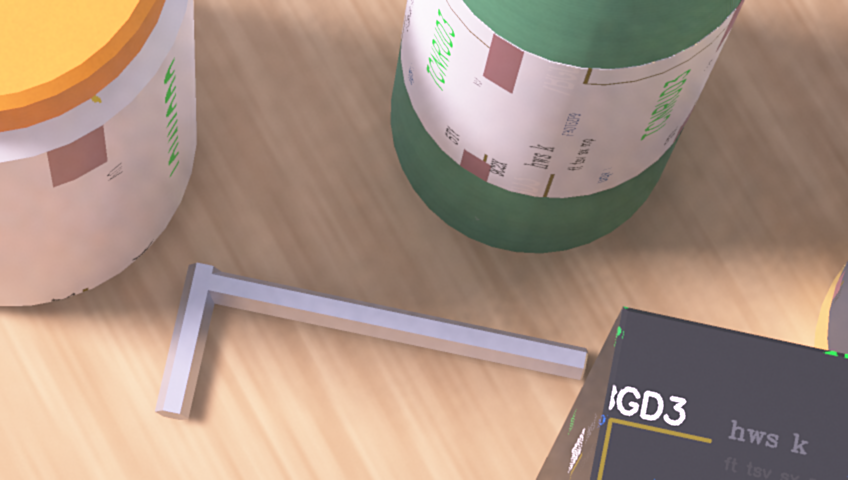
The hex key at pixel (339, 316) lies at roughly 60.5 cm from the camera.
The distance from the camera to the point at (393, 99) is 61.4 cm.
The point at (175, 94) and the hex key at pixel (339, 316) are 7.9 cm apart.
